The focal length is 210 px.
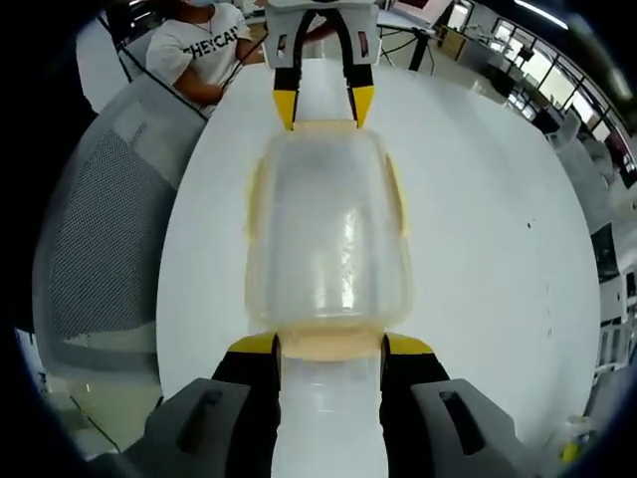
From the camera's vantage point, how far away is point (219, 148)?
10.61 inches

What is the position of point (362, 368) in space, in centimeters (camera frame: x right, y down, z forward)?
(3.7, 12.7, 18.3)

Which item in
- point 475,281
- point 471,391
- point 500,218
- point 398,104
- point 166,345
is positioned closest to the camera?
point 471,391

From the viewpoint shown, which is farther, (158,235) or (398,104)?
(398,104)

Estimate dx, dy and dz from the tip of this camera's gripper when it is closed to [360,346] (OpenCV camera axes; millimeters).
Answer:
(9, 6, -14)

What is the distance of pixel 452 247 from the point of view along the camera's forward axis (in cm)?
23.2

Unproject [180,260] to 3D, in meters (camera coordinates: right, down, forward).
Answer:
(-0.176, 0.021, 0.211)

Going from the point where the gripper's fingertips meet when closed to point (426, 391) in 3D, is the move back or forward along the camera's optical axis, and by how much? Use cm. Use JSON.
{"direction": "back", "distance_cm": 7.4}

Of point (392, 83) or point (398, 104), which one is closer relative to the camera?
point (398, 104)

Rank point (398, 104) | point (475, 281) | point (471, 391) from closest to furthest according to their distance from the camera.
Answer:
point (471, 391) < point (475, 281) < point (398, 104)

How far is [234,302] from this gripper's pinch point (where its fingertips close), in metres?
0.129

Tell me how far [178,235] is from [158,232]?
57 millimetres

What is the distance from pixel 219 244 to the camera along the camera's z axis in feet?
0.721

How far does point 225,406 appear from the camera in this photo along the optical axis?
1.75 inches

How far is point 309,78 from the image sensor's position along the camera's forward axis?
35.1 cm

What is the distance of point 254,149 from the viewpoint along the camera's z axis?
269 millimetres

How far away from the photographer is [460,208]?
0.253 meters

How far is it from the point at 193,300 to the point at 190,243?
69 mm

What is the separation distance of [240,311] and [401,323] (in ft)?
0.549

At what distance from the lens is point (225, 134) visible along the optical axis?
281 millimetres

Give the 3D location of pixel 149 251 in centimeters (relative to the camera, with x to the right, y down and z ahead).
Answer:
(-24.6, 1.2, 21.9)

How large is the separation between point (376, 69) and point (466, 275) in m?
0.516

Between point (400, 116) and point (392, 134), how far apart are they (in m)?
0.068

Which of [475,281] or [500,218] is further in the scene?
[500,218]

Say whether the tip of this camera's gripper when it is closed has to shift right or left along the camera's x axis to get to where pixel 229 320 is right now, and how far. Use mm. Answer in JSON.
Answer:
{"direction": "left", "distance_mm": 112}

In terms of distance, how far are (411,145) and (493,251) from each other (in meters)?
0.203

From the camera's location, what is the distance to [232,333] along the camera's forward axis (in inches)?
7.43
